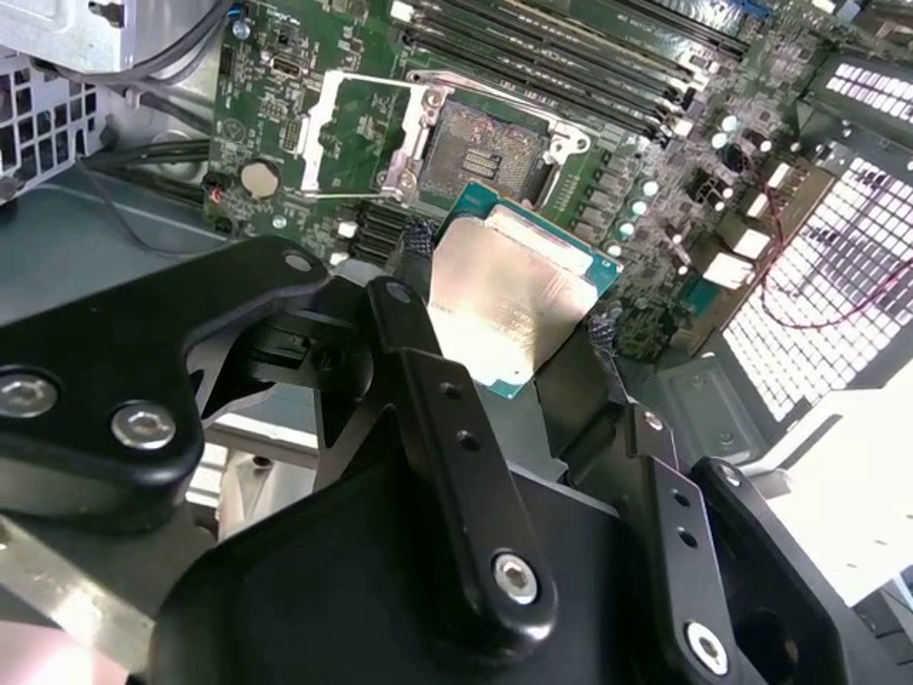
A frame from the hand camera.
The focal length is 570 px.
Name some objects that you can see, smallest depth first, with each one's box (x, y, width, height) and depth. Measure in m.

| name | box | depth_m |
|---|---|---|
| black cable | [56, 0, 179, 86] | 0.233 |
| black cable | [140, 14, 91, 73] | 0.236 |
| black RAM slot | [422, 0, 271, 86] | 0.275 |
| black RAM slot | [409, 30, 249, 110] | 0.275 |
| black RAM slot | [417, 7, 256, 100] | 0.282 |
| black RAM slot | [424, 17, 242, 104] | 0.285 |
| green computer motherboard | [207, 0, 655, 361] | 0.294 |
| black cable | [140, 91, 73, 43] | 0.310 |
| black cable | [84, 140, 126, 30] | 0.322 |
| black RAM slot | [361, 204, 48, 24] | 0.325 |
| black RAM slot | [359, 213, 48, 25] | 0.331 |
| black RAM slot | [364, 218, 38, 25] | 0.333 |
| black RAM slot | [357, 228, 41, 26] | 0.334 |
| black cable | [98, 167, 106, 43] | 0.340 |
| black RAM slot | [350, 245, 39, 22] | 0.342 |

